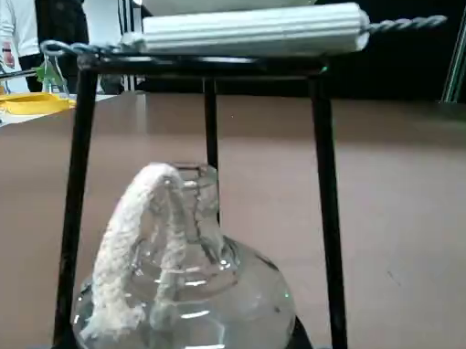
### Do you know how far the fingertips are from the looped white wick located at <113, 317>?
6.0 centimeters

